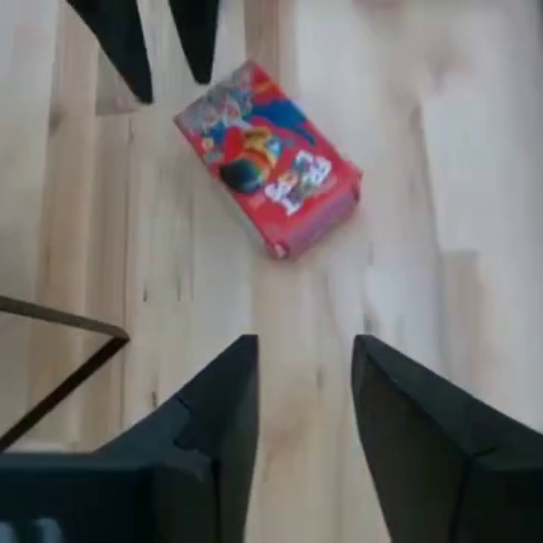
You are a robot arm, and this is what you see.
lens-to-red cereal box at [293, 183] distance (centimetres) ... 31.4
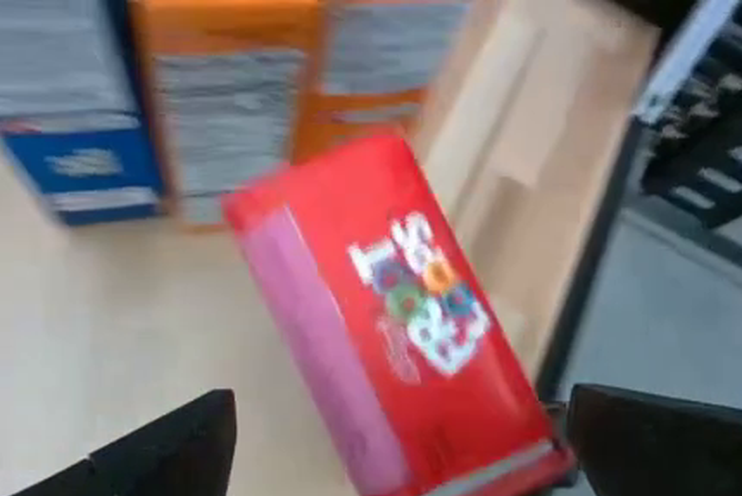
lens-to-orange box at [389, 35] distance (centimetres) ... 14.4
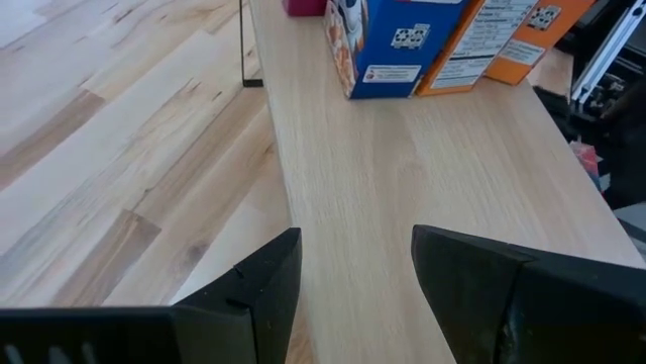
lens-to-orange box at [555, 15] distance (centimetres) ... 18.8
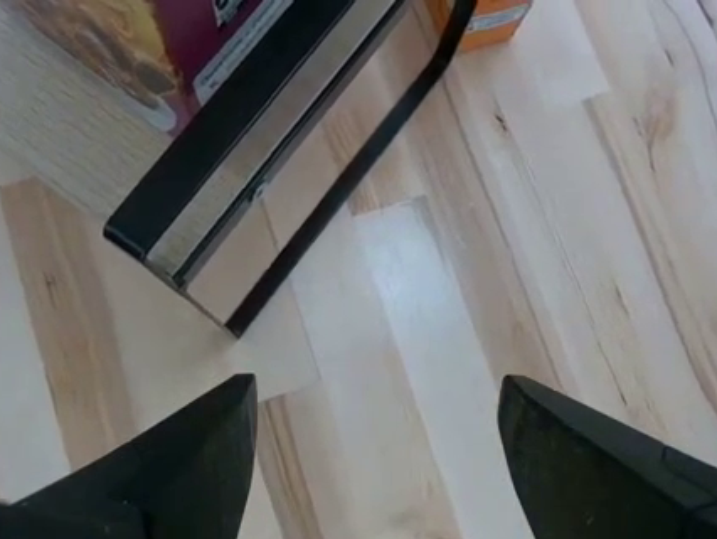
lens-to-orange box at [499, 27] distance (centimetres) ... 30.9
